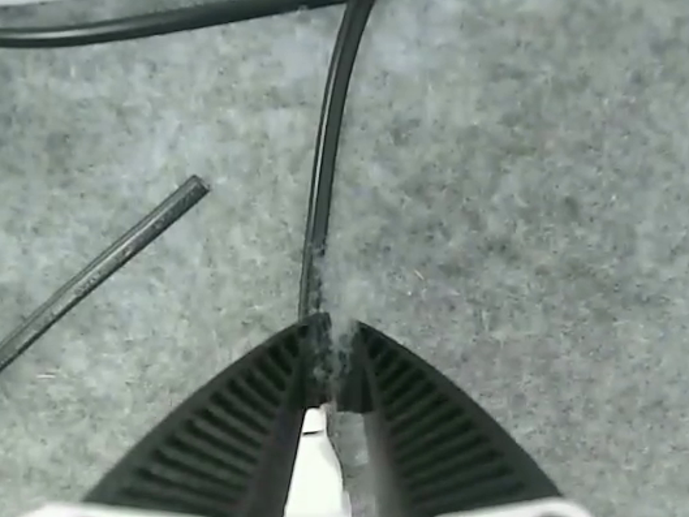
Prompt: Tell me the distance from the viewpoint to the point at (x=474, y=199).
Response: About 0.145 m.

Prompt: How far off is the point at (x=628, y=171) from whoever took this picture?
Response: About 0.143 m.

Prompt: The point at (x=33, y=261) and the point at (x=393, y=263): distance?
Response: About 0.089 m.

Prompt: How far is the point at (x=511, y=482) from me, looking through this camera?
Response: About 0.085 m.

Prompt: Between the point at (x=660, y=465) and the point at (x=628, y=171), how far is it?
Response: About 0.080 m.

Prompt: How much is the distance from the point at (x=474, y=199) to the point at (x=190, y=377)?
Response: About 0.085 m.

